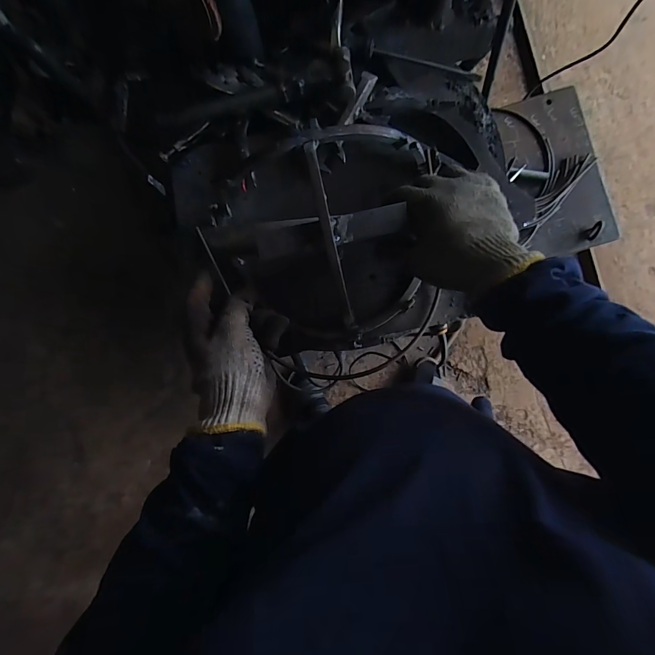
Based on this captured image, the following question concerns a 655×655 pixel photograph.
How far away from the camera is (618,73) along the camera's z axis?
1351 mm

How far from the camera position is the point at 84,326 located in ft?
4.57

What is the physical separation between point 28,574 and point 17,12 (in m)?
1.97

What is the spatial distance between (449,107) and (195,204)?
0.34 meters

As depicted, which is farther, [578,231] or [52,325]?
[52,325]

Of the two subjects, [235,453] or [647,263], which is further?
[647,263]

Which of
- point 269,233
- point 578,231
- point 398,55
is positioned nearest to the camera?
point 269,233

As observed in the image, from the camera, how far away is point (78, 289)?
4.657ft

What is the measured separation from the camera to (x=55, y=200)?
4.531 ft

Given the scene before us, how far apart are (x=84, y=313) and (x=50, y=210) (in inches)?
15.74

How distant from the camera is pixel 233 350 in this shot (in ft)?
1.07

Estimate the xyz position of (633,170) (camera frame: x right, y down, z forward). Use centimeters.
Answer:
(105.9, -54.1, 131.2)

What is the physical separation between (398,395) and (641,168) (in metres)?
1.53

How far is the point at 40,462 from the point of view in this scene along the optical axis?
52.13 inches

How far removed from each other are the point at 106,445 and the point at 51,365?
0.34 m

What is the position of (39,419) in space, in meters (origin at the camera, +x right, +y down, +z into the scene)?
(-1.018, 0.326, 1.343)

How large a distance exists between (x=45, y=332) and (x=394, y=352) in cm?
121.9

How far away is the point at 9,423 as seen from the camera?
1.34 m

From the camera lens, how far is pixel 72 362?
136.2cm

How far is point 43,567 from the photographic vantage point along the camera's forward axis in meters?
1.28

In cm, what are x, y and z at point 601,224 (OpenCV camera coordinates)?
(51.4, -19.3, 71.3)

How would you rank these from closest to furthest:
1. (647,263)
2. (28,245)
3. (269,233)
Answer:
(269,233) < (647,263) < (28,245)

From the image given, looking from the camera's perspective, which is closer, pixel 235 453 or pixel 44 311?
pixel 235 453
